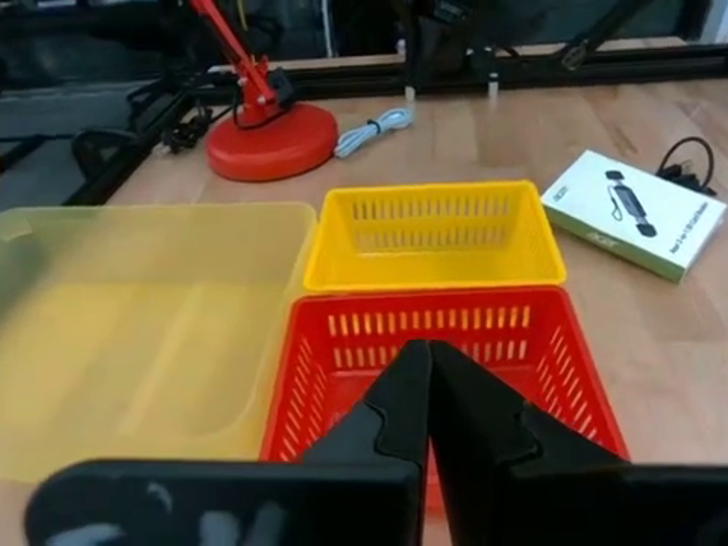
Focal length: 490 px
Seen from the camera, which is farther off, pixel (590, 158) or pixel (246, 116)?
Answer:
pixel (246, 116)
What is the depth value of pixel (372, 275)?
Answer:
377 mm
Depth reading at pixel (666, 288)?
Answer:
334 mm
